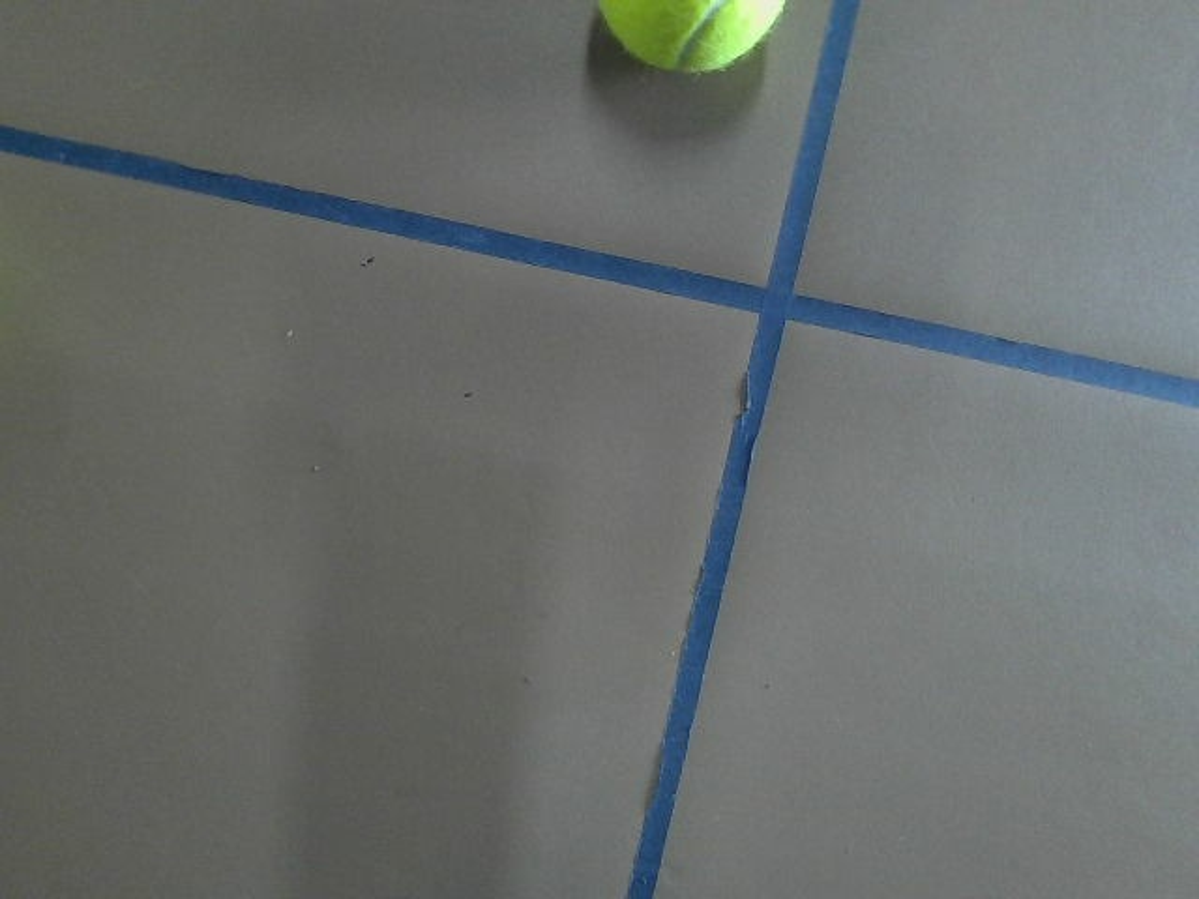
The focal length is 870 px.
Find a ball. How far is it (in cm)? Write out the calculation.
Location: (680, 36)
Opposite edges: (615, 36), (763, 36)
Size in pixels = 763 - 615 = 148 px
Real size: about 5.1 cm
Depth = focal length * real size / size in pixels = 870 * 5.1 / 148 = 30.0 cm
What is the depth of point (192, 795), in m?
0.350
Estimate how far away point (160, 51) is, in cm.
34.0
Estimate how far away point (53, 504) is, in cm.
34.8
